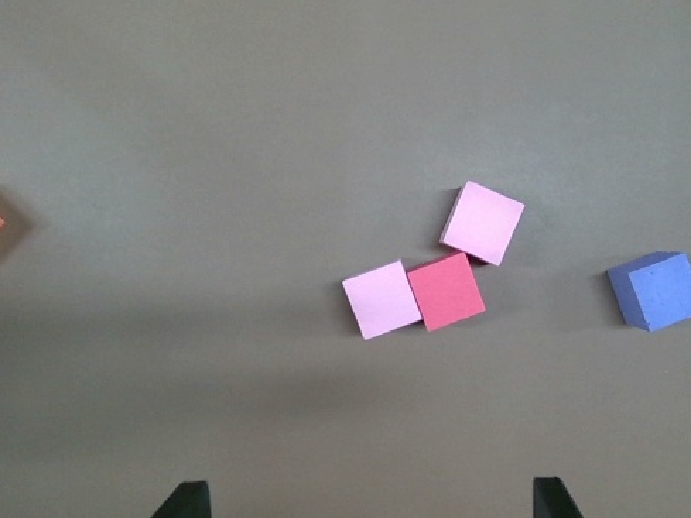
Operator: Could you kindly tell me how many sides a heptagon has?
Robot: Seven sides
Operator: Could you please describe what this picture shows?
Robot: Several colourful blocks, including pink, red and blue ones, lie on a plain grey surface, with two dark gripper tips visible at the bottom edge.
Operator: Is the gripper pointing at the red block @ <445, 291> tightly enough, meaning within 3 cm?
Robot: no
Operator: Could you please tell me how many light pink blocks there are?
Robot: There are two light pink blocks.
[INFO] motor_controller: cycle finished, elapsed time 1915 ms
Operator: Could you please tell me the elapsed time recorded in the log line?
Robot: 1915 ms
